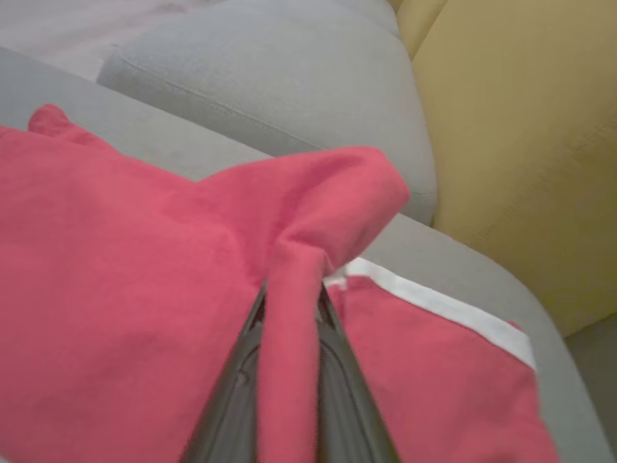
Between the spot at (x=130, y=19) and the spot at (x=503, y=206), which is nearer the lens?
The spot at (x=503, y=206)
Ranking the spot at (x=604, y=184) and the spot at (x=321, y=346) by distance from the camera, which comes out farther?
The spot at (x=604, y=184)
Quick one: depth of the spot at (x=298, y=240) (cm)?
Approximately 9.3 centimetres
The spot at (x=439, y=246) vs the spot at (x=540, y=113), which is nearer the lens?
The spot at (x=439, y=246)
